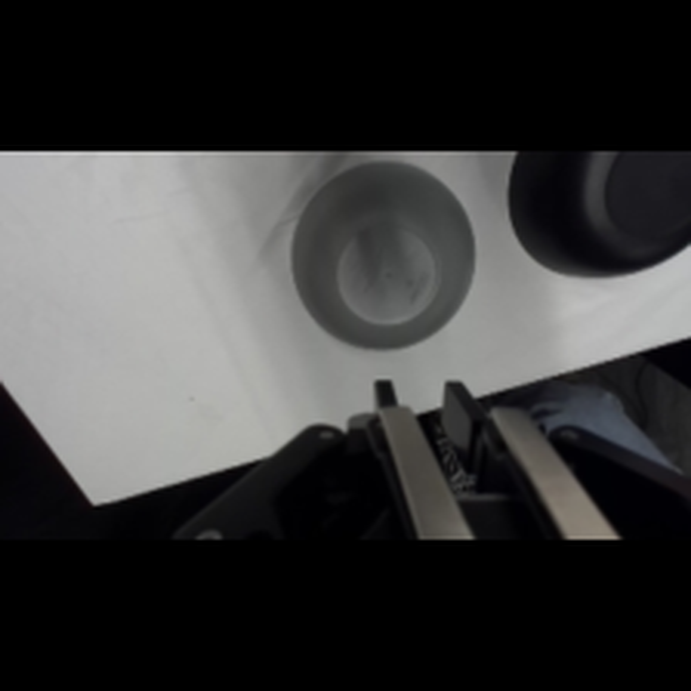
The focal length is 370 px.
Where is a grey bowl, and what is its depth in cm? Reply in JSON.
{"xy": [384, 254], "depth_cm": 30.3}
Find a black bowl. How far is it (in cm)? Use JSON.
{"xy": [578, 211], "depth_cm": 30.4}
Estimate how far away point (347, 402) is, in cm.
42.3
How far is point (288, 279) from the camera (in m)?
0.370
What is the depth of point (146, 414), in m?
0.429
